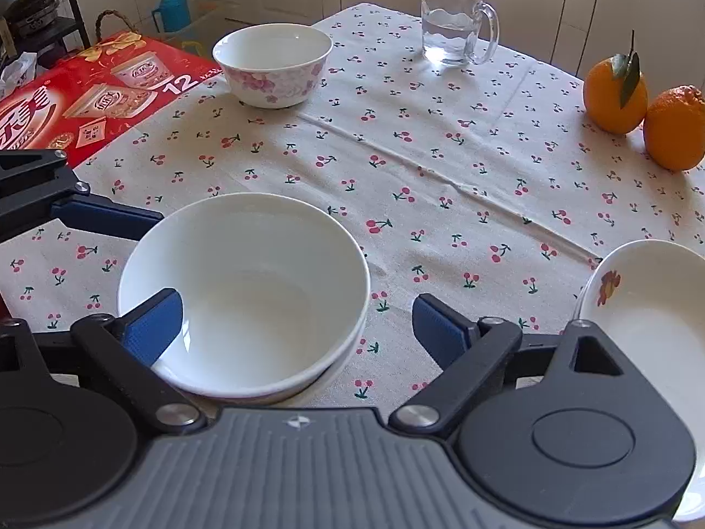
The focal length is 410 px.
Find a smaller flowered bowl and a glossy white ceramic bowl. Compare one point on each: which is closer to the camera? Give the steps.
Smaller flowered bowl: pixel (274, 82), depth ≈ 33.6 cm
Glossy white ceramic bowl: pixel (271, 280), depth ≈ 18.8 cm
Depths: 18.8 < 33.6
Answer: glossy white ceramic bowl
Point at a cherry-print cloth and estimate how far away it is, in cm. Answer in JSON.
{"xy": [477, 189], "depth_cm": 29.6}
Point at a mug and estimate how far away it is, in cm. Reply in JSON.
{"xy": [453, 6], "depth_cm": 37.3}
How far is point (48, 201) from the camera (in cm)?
16.5
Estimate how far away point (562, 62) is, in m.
0.936
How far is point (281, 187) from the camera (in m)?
0.310
